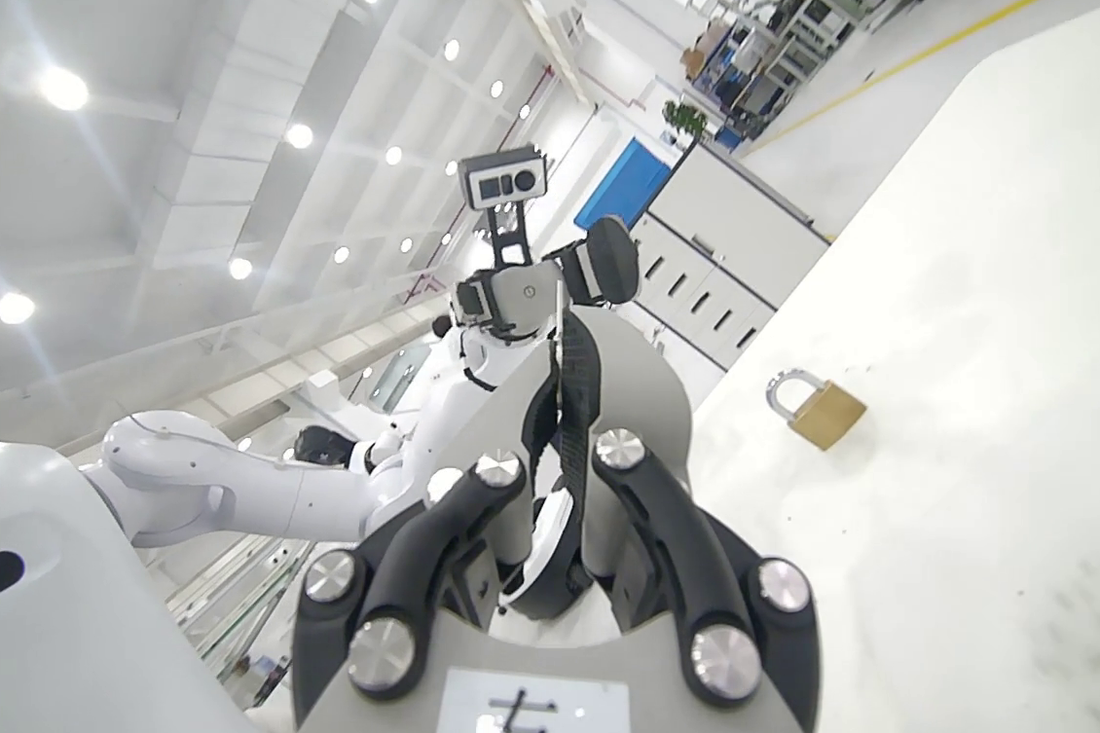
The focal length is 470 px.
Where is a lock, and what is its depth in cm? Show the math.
Location: (823, 414)
Endpoints: (793, 430), (829, 380)
Apparent size = √((829 - 793)² + (430 - 380)²) = 62 px
Actual size ≈ 4.4 cm
Depth = focal length × actual size / apparent size = 470 × 4.4 / 62 = 33.4 cm
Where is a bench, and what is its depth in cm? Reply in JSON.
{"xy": [1027, 238], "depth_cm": 27.7}
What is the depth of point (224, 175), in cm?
342.1
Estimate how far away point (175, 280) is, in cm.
367.3
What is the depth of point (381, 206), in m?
5.389
